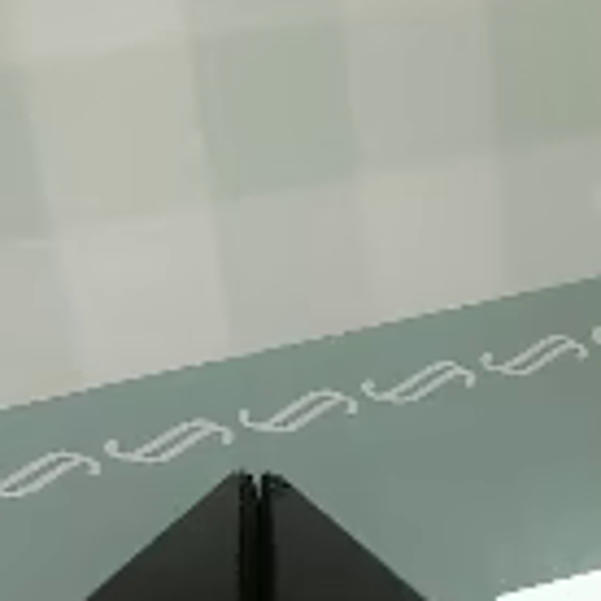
Estimate depth: pixel column 516, row 459. Round it. Reply in plain English.

About 30cm from the camera.

Please report the distance between the lens and pixel column 215, row 141. Round it. Reply in plain English.

Looks like 25cm.

Pixel column 333, row 359: more than 50cm from the lens or not?

No.

Pixel column 516, row 459 from pixel column 215, row 141, distance? Round it. Reply in plain English.

It's about 12cm.

Roughly how far is pixel column 228, row 428 from pixel column 10, row 389 in the actual scene? Round it. Reply in plain English.

Approximately 6cm.

